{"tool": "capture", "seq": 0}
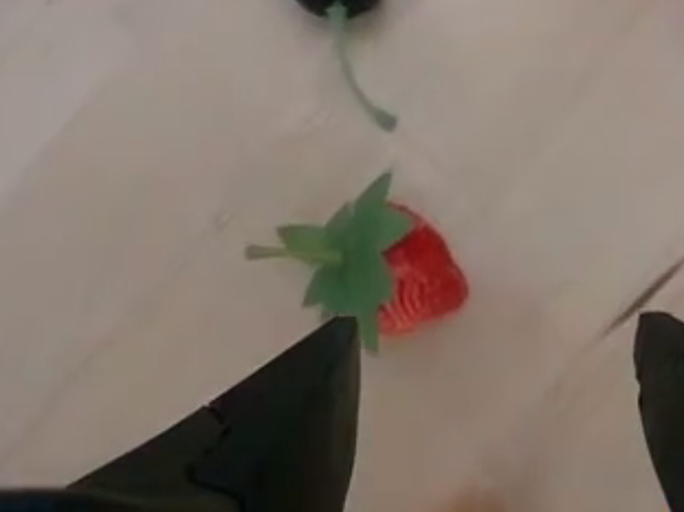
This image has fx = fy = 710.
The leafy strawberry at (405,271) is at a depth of 16.0 cm.
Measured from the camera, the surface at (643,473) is 8.4 cm away.
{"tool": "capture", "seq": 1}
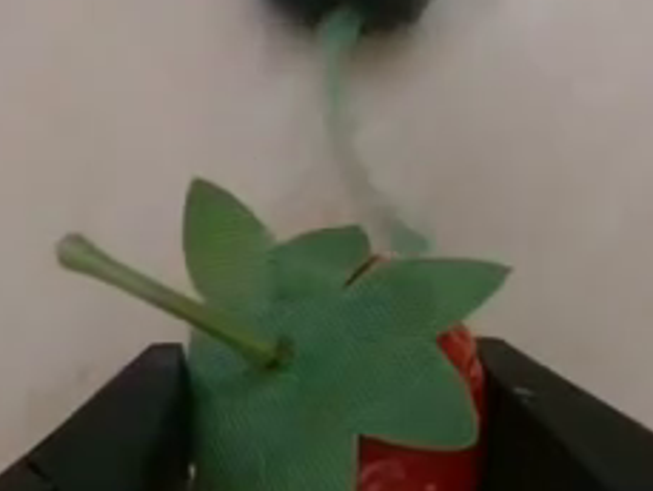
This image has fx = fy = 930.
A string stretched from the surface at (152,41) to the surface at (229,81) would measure 1.2 cm.
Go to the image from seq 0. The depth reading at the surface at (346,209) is 18.0 cm.
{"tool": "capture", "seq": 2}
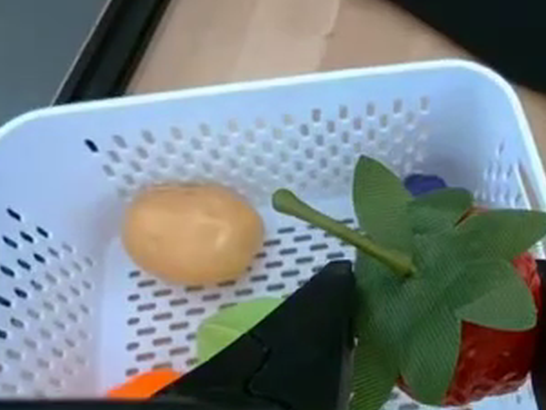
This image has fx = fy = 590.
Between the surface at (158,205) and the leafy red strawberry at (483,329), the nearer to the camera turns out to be the leafy red strawberry at (483,329).
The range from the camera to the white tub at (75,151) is 24.4 cm.
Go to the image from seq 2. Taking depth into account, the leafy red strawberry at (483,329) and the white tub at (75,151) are 19.6 cm apart.
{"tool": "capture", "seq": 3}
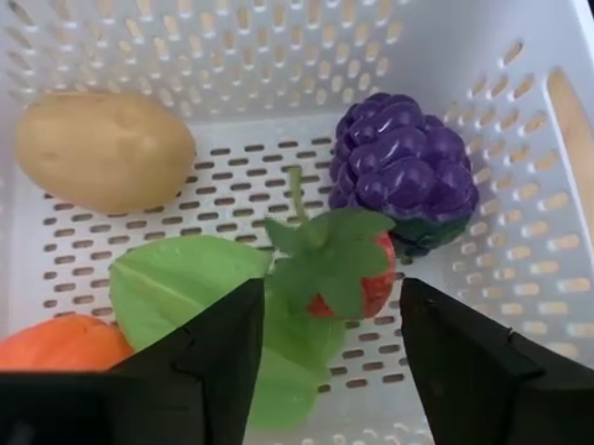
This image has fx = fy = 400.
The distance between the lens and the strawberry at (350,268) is 11.2 cm.
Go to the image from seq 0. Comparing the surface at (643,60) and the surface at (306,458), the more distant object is the surface at (643,60).
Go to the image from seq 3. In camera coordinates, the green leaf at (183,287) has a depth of 12.2 cm.
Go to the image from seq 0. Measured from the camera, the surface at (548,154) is 18.3 cm away.
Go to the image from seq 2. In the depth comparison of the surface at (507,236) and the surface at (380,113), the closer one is the surface at (507,236).
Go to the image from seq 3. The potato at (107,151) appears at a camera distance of 13.2 cm.
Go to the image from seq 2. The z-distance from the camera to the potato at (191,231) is 24.9 cm.
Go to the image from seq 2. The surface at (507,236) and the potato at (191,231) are 17.6 cm apart.
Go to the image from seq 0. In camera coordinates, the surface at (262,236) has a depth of 18.7 cm.
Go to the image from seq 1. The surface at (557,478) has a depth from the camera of 7.8 cm.
